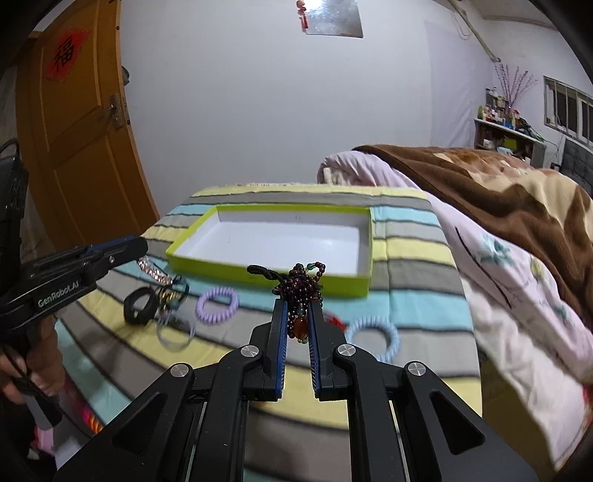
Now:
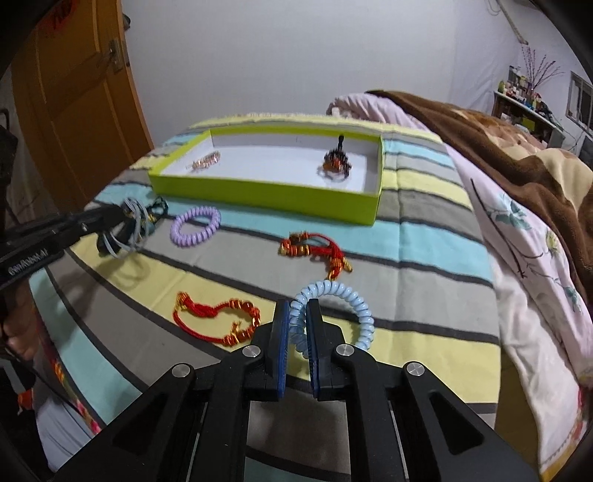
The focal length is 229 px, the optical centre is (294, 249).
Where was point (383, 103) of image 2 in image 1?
[370, 160]
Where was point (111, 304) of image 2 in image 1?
[148, 371]
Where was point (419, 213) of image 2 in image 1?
[405, 280]
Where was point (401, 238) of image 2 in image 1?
[390, 305]
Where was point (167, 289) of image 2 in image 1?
[201, 360]
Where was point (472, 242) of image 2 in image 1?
[452, 297]
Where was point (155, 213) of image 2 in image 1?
[177, 289]
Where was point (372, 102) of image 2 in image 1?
[360, 160]
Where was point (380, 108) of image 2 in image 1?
[368, 166]
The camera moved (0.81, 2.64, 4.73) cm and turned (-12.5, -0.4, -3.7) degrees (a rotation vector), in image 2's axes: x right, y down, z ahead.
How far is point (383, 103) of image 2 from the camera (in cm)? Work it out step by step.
In image 1: (370, 160)
Lens distortion: too large to triangulate
Depth by eye ≈ 51.7 cm
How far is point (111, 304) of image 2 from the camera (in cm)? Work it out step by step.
In image 1: (148, 371)
Lens distortion: too large to triangulate
Depth by eye ≈ 15.4 cm
